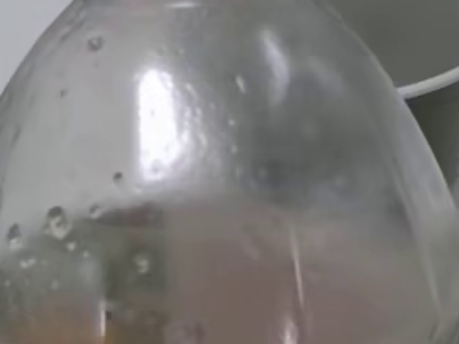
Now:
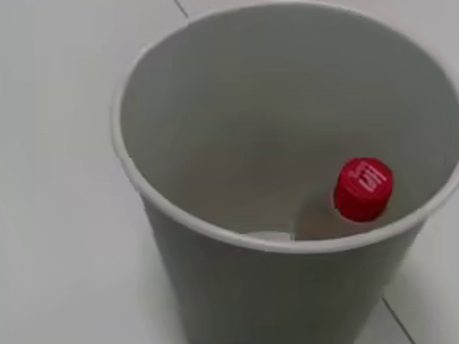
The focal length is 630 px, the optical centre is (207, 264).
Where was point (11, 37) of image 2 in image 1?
[19, 2]
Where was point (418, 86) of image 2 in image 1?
out of view
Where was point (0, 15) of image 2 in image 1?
out of view
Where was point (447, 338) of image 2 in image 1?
out of view
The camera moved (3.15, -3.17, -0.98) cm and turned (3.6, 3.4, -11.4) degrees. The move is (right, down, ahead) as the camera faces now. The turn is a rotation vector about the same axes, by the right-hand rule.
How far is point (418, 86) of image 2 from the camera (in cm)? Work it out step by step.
In image 1: out of view, so can't triangulate
Depth ~ 40.9 cm
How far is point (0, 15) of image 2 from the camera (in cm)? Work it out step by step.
In image 1: out of view, so can't triangulate
Depth ~ 77.7 cm
